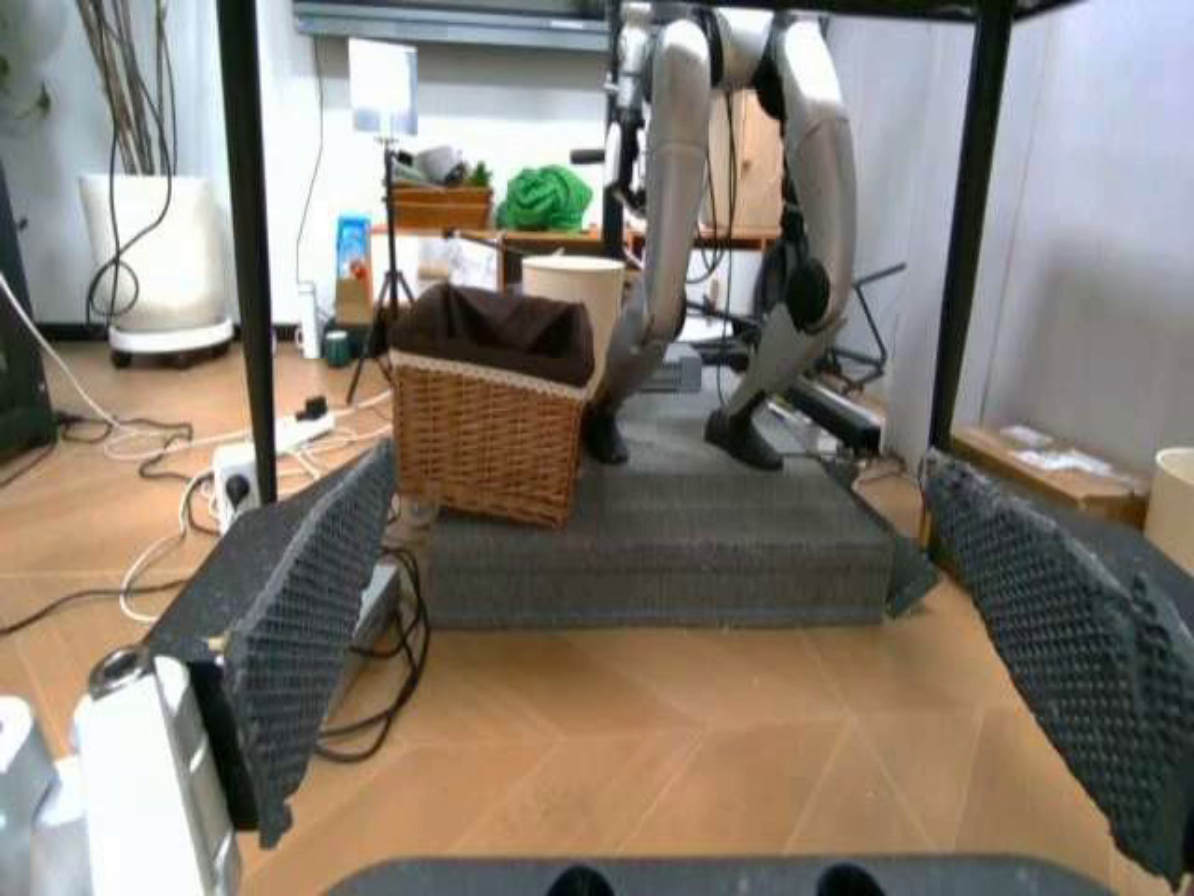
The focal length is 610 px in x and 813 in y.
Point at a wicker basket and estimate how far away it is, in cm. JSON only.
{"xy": [487, 437], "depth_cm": 96.3}
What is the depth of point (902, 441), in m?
1.659
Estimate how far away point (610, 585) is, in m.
0.976
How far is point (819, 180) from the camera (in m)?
1.070
